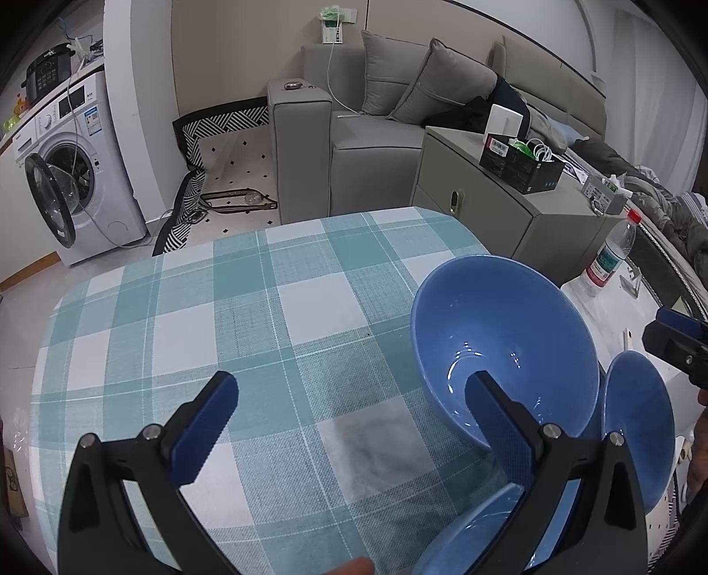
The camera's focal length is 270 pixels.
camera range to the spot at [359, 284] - 29.6 cm
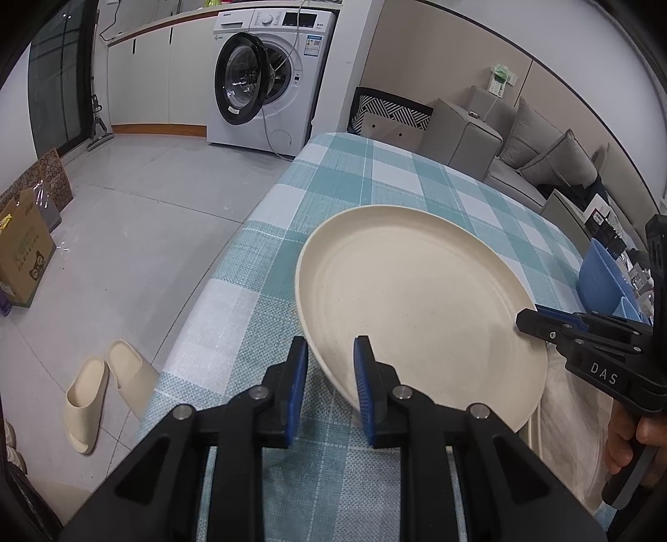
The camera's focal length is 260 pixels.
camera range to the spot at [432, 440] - 5.3 cm
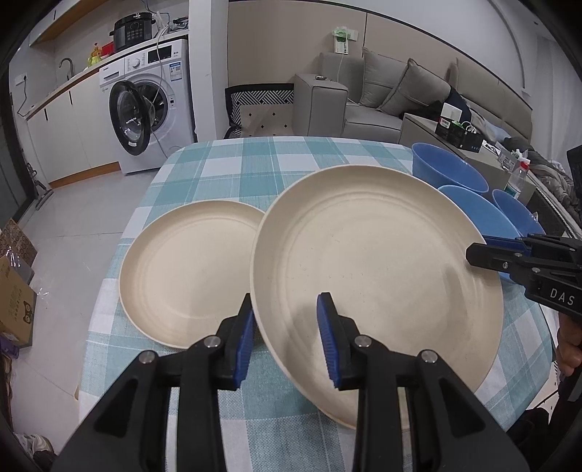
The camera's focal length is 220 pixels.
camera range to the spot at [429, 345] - 11.8 cm
